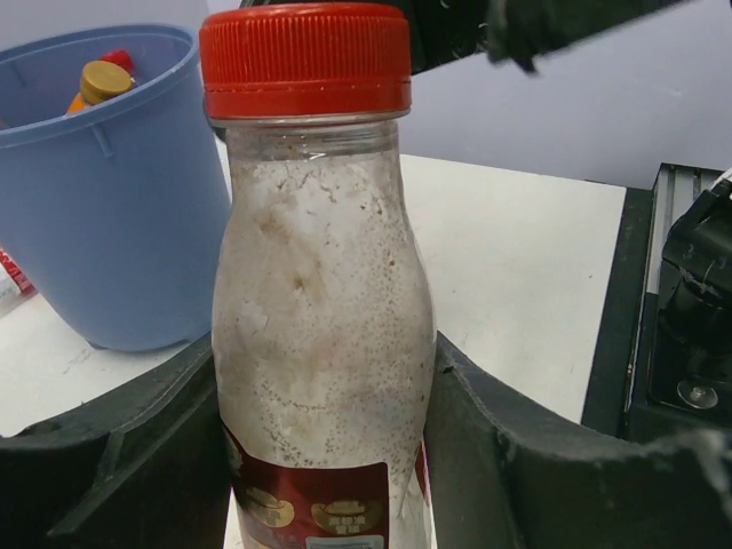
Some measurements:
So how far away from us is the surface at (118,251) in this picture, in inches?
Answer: 15.9 in
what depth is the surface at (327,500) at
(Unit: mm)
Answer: 99 mm
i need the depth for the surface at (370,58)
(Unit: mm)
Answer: 81 mm
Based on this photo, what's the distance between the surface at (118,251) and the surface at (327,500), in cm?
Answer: 37.0 cm
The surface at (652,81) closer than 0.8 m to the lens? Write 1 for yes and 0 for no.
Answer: 1
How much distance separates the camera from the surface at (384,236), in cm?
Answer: 9.2 cm
